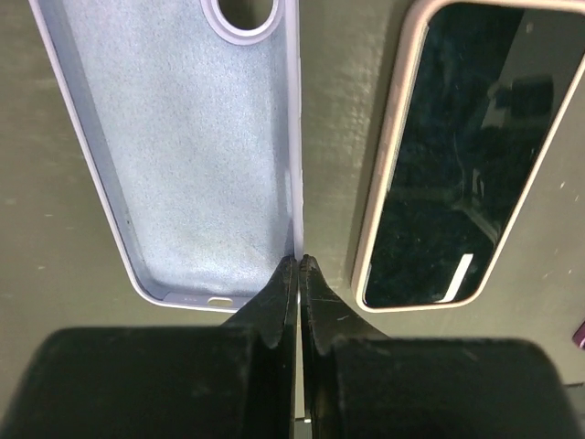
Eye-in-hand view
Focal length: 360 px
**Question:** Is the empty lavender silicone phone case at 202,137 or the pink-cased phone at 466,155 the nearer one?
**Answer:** The empty lavender silicone phone case.

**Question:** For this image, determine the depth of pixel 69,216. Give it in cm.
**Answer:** Approximately 14.8 cm.

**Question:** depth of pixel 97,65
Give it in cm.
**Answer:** Approximately 11.8 cm.

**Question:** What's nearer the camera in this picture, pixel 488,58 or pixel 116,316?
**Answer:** Pixel 488,58.

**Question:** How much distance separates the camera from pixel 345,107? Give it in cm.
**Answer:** Approximately 14.3 cm.

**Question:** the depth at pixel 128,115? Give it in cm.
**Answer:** Approximately 12.6 cm.

